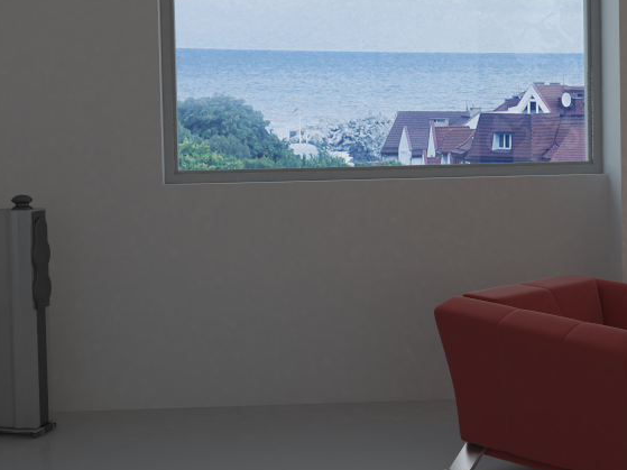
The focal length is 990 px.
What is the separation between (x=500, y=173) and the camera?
5.45 m

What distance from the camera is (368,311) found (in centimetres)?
539

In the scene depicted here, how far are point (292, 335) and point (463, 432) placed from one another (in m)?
1.40

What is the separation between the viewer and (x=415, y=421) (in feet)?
16.6

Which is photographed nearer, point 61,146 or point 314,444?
point 314,444

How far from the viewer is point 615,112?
5.21 m

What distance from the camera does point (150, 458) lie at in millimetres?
4575

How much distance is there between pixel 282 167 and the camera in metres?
5.43

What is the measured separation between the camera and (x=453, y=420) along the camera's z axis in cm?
506

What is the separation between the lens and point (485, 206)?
5.36 meters

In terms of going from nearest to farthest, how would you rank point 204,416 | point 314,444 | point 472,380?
1. point 472,380
2. point 314,444
3. point 204,416

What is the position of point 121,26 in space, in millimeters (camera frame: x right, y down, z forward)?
(-1015, -1104, 5210)

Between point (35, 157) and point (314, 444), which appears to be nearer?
point (314, 444)

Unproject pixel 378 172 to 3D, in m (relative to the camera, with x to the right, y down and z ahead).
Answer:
(0.36, -0.34, 5.43)

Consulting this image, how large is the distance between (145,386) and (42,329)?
0.71m

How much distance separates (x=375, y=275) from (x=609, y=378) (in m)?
1.89

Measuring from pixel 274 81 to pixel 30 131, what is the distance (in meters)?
1.32

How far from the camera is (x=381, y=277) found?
538 cm

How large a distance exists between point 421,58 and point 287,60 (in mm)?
732

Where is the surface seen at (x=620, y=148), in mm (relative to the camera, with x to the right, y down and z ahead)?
(1600, -450, 5153)

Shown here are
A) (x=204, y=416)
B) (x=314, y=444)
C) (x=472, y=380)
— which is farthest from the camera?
(x=204, y=416)

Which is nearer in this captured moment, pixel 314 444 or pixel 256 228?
pixel 314 444

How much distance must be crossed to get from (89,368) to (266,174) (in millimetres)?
1405
